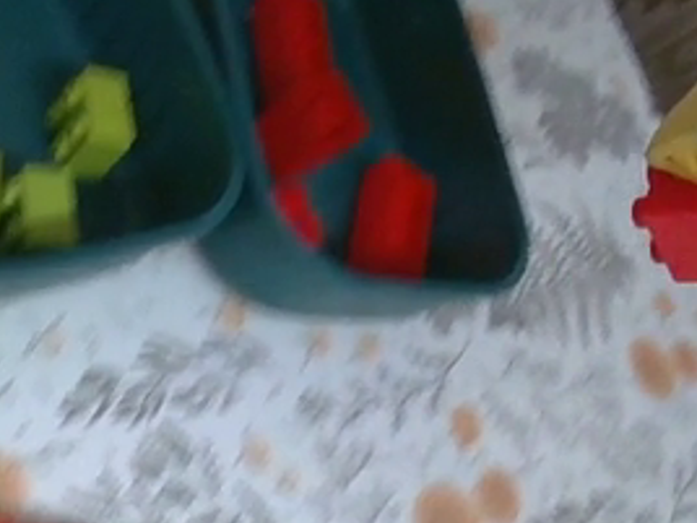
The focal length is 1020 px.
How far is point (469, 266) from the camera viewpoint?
1.658 feet

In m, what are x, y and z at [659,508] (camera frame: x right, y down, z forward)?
(0.174, 0.140, 0.580)

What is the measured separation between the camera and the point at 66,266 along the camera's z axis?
1.077 feet

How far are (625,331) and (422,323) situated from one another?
6.71 inches

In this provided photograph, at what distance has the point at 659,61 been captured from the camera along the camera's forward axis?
0.850 metres

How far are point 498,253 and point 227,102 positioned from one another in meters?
0.161

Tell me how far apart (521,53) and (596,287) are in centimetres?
16.9

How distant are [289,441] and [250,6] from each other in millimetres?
232

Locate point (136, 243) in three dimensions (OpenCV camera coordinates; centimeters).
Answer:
(-7.5, -0.6, 35.1)

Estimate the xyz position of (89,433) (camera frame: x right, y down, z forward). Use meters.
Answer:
(-0.100, 0.066, 0.381)

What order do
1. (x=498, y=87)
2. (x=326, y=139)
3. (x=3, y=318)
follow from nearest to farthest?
(x=3, y=318) < (x=326, y=139) < (x=498, y=87)

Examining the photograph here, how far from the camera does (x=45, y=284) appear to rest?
0.358 m

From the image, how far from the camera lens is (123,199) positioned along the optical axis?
42.9 cm

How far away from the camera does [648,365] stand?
63.3cm

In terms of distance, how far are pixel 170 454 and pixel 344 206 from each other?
16.9 centimetres

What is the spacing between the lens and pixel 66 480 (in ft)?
1.206

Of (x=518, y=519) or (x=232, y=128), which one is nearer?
(x=232, y=128)

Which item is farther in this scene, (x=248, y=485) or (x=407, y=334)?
(x=407, y=334)

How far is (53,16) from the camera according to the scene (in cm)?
45.0

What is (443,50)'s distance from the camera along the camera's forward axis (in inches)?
21.44

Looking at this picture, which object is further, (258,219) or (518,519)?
(518,519)

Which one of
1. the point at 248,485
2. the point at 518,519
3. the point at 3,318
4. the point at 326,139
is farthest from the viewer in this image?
the point at 518,519

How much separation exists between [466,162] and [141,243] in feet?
0.732
